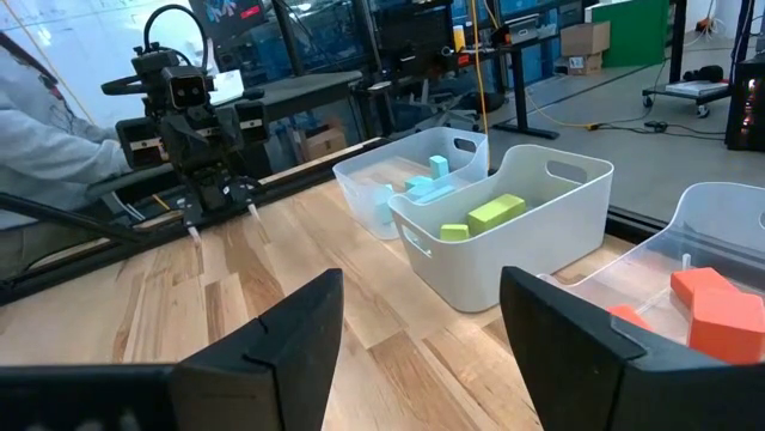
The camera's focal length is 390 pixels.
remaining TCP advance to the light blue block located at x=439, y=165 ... 43.5 centimeters
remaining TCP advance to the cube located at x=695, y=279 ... 16.4 centimeters
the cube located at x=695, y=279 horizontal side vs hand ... Right
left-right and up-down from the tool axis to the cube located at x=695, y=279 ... 22.4 centimeters to the right, then 9.3 centimeters down
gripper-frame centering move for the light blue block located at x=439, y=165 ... 5.7 centimeters to the right, then 6.8 centimeters down
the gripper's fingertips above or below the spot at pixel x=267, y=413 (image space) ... Above
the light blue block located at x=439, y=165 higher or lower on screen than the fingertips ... Higher
